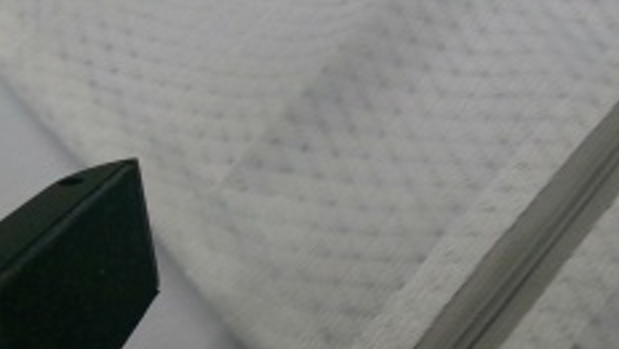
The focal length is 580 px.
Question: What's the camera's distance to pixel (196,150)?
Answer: 14.9 cm

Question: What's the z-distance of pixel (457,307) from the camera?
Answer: 12.0 cm

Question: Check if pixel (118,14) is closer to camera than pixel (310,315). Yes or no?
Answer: no

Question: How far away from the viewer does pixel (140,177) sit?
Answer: 9.6 cm

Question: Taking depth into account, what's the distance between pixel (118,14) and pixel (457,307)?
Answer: 12.6 cm

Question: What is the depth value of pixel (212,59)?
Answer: 16.1 cm

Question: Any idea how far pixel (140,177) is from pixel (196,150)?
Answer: 5.4 cm

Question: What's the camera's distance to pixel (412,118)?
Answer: 14.1 cm

